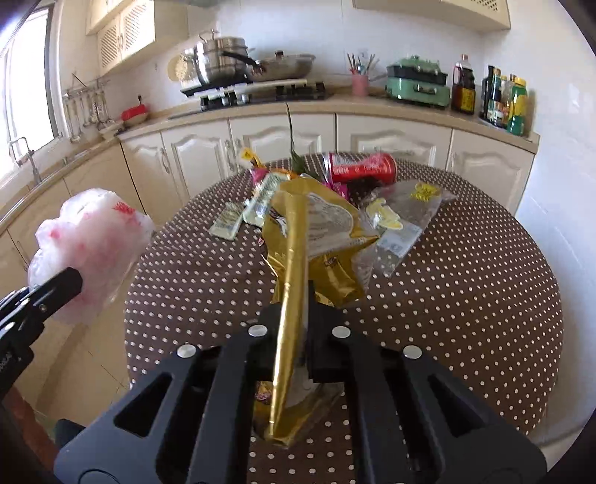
Input: Need the camera-distance difference: the surface at (x=249, y=189) minus the surface at (x=228, y=320). Reply in plain English.
Output: The additional distance from the camera to the surface at (x=249, y=189), beyond the surface at (x=228, y=320), is 18.6 centimeters.
Input: how far past the surface at (x=293, y=286) is the surface at (x=260, y=305), depth-wise
Reply in plain English.
Output: The difference in camera distance, the surface at (x=260, y=305) minus the surface at (x=293, y=286), is 10.4 centimeters.
Input: Let me know the depth of the surface at (x=467, y=324). Reply in plain English.
Output: The surface at (x=467, y=324) sits 14.6 centimeters from the camera.
